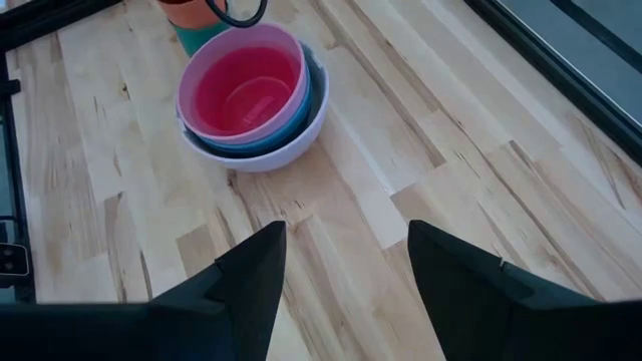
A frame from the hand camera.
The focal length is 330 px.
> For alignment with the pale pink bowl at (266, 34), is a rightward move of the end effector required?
No.
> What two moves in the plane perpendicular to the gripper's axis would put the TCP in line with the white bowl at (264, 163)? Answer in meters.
Left 0.070 m, then down 0.051 m.
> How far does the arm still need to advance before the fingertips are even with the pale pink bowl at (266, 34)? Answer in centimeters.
31.5 cm.
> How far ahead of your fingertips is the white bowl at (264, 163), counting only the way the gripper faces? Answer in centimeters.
23.8 cm.
